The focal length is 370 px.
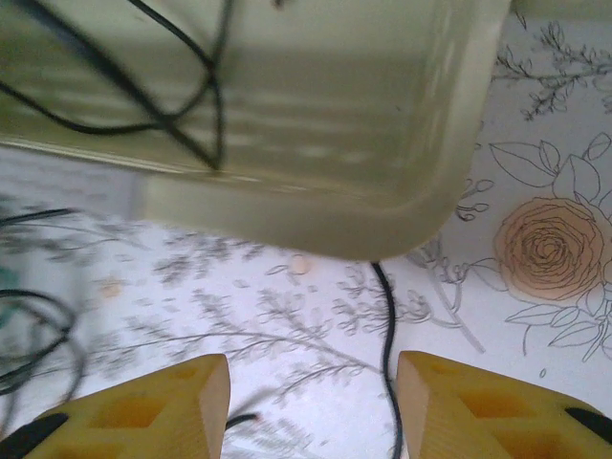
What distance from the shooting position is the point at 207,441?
7.6cm

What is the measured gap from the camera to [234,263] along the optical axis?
0.543ft

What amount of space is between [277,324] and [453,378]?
3.88 inches

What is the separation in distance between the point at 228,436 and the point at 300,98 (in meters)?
0.154

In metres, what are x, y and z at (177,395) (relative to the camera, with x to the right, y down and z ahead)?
(-0.025, 0.031, 0.070)

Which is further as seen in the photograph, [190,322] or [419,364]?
[190,322]

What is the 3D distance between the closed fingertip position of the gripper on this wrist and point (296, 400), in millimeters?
80

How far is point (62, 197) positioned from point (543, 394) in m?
0.108

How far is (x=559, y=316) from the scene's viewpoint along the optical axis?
0.453 ft

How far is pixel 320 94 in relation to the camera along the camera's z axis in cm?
15.0

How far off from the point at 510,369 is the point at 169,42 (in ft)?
0.643

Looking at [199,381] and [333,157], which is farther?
[333,157]

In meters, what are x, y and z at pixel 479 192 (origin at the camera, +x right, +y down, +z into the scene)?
(0.065, -0.014, 0.142)

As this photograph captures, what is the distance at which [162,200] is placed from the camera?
0.260 feet

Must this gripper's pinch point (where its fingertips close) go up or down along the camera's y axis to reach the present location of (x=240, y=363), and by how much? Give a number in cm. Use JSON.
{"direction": "down", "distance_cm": 2.5}

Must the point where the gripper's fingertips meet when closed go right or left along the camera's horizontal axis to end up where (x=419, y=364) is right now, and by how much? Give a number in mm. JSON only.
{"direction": "right", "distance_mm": 23}

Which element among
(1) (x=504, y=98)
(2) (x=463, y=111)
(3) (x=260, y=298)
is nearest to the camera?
(2) (x=463, y=111)

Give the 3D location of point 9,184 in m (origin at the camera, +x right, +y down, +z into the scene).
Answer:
(-0.072, -0.011, 0.088)

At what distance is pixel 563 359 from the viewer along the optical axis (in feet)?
0.454

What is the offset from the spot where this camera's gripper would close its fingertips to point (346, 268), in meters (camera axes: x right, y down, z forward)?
(0.014, -0.019, 0.061)

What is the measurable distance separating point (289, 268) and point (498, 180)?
9.0 cm

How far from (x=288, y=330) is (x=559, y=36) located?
0.503 ft

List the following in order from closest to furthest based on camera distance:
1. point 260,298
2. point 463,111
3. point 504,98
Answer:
point 463,111
point 504,98
point 260,298

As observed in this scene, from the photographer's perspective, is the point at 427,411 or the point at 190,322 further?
the point at 190,322

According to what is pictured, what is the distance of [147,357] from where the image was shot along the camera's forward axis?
0.178 metres

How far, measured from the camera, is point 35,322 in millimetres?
192

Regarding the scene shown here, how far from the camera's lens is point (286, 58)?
0.501 feet
